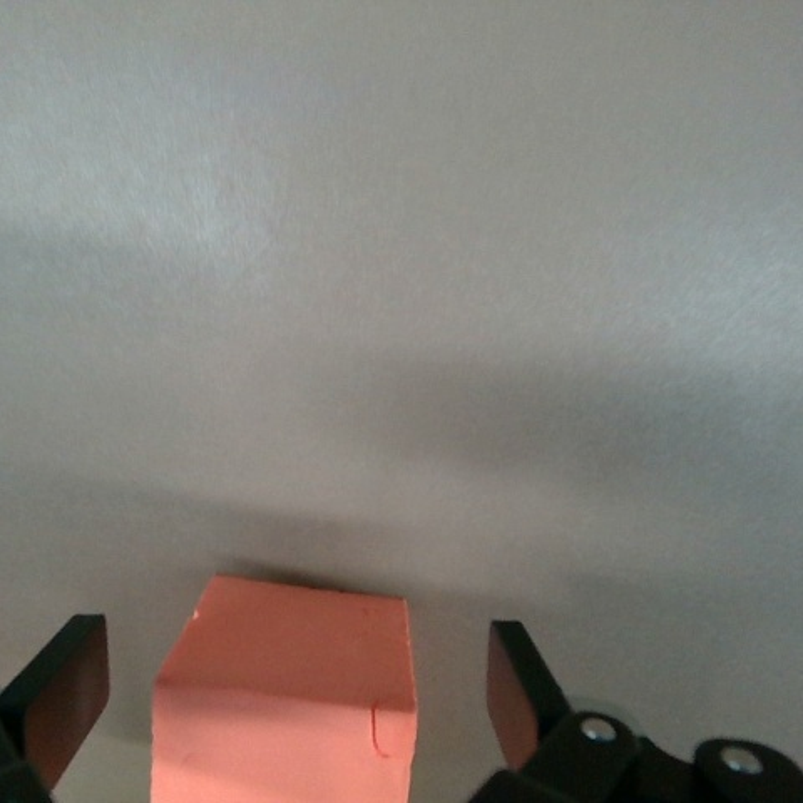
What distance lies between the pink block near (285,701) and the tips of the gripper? 2.2 centimeters
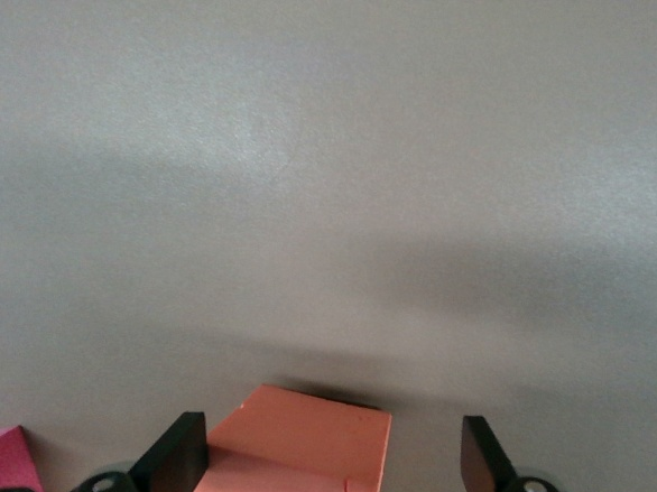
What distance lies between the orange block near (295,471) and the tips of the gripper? 2.6 centimeters
